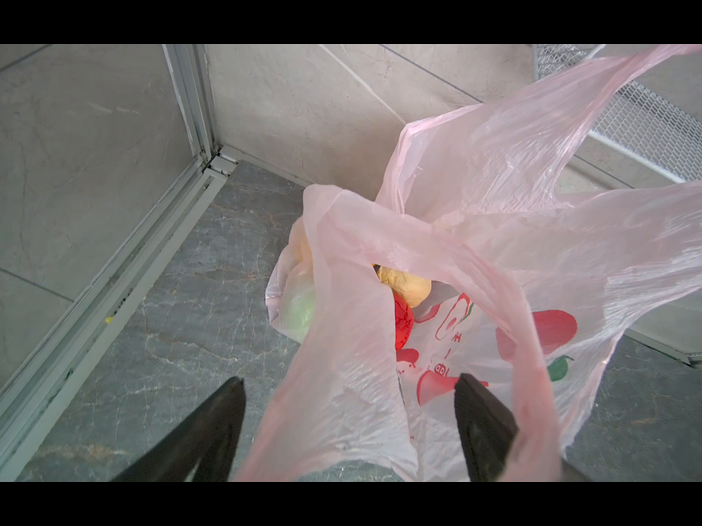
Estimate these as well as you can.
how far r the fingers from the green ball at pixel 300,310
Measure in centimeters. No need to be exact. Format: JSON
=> {"answer_cm": 19}
